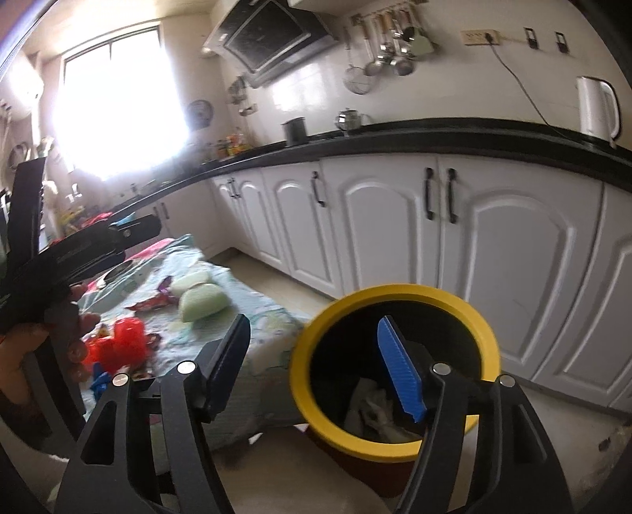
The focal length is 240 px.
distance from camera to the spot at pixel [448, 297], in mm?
329 mm
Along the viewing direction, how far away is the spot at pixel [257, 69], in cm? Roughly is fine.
132 cm
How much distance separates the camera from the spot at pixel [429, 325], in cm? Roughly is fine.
35 cm
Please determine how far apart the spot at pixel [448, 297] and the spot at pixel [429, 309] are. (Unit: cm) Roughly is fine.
4 cm
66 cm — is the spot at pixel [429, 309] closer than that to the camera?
yes
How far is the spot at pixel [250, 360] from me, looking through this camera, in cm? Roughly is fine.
26 cm
